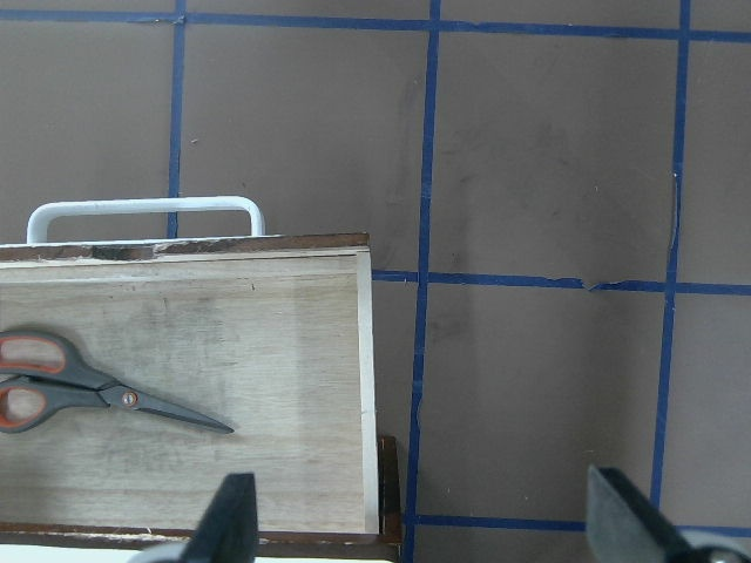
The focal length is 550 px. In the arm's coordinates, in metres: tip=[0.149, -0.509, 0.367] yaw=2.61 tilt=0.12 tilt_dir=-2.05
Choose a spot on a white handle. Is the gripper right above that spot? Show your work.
White handle: pixel (45, 214)
Where the gripper would land: (397, 350)
Error right in the picture ≈ -0.246 m
Error up in the picture ≈ 0.116 m
Picture right, in the arm's axes = (cos(yaw), sin(yaw)) = (cos(2.61), sin(2.61)) = (-0.862, 0.507)
Picture up, in the arm's axes = (-sin(yaw), cos(yaw)) = (-0.507, -0.862)
Move = error right × picture right + error up × picture up = -0.246 × (-0.862, 0.507) + 0.116 × (-0.507, -0.862) = (0.153, -0.225) m
Goal = tip + move = (0.149, -0.509) + (0.153, -0.225) = (0.302, -0.734) m
Length of the move = √(0.153² + (-0.225)²) = 0.272 m
Lined up (within 0.02 m)? 0.272 ≥ 0.02, so no
